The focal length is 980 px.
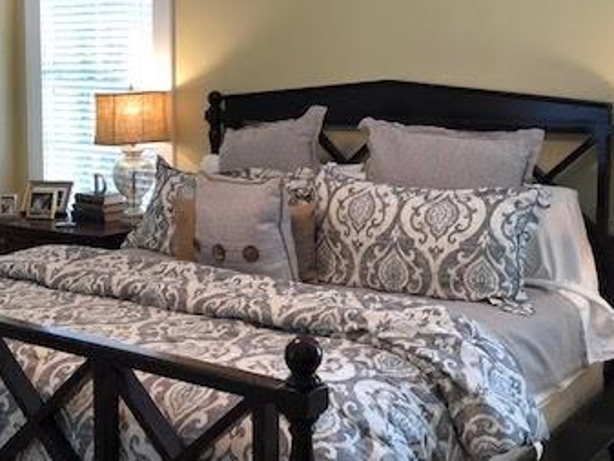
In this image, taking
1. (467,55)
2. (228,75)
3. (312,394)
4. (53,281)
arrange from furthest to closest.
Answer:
(228,75)
(467,55)
(53,281)
(312,394)

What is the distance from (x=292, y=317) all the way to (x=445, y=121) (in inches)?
59.1

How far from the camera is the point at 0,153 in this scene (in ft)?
16.8

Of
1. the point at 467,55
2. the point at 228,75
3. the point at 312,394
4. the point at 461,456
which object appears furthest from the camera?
the point at 228,75

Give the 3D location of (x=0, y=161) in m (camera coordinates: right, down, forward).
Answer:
(-1.61, -0.36, 5.12)

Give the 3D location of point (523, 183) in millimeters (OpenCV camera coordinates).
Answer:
(740, -163, 3347)

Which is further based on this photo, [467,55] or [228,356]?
[467,55]

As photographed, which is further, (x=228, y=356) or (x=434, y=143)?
(x=434, y=143)

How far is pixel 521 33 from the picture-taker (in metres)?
3.57

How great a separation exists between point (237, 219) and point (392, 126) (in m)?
0.77

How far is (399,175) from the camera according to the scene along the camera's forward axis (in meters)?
3.44

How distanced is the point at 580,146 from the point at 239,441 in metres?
1.99

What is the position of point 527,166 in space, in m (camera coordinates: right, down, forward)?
(0.75, -0.22, 3.33)

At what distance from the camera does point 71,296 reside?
2921 millimetres

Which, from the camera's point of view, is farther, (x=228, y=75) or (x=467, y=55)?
(x=228, y=75)

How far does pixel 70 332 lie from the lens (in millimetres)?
2186

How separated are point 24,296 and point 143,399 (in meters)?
1.01

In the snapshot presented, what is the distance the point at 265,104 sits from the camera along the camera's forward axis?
4209mm

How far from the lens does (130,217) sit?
4.38m

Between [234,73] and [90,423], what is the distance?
248 cm

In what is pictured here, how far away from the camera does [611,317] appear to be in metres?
3.22

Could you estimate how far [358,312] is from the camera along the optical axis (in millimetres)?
2434

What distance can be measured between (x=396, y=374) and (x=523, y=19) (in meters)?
1.84
